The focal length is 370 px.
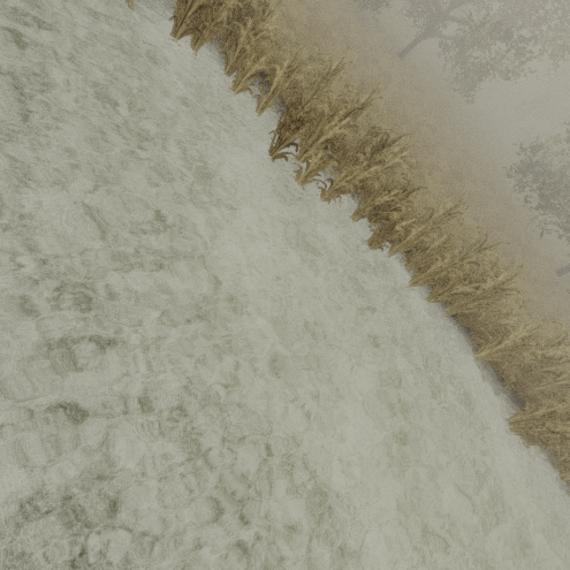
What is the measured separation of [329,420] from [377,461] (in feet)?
3.56

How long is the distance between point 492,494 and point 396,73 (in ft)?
65.6

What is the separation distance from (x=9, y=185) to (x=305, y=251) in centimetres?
471

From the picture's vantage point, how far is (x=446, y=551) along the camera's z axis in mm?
5990

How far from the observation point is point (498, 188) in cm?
2314

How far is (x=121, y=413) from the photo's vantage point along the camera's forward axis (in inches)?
155

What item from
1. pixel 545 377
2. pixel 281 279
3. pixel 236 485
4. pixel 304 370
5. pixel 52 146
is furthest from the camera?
pixel 545 377

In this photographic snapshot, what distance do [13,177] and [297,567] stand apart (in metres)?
5.59

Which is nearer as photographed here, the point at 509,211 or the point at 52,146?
the point at 52,146

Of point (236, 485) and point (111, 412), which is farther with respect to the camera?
point (236, 485)

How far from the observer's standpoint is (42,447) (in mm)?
3396

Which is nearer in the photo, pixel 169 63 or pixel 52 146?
pixel 52 146

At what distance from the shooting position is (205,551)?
3869 mm

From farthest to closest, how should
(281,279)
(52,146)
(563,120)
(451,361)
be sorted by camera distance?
1. (563,120)
2. (451,361)
3. (281,279)
4. (52,146)

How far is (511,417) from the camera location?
850 cm

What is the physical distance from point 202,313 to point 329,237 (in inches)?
152

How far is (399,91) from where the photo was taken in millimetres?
17719

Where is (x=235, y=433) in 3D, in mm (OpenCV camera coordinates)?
(-607, 1836, 4659)

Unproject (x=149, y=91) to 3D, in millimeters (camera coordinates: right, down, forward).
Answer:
(-2409, -3450, 6510)

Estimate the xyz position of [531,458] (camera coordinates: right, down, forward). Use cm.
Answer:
(589, 414, 878)

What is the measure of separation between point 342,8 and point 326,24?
694 centimetres

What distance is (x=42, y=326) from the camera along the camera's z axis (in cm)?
383

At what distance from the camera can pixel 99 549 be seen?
3340 mm
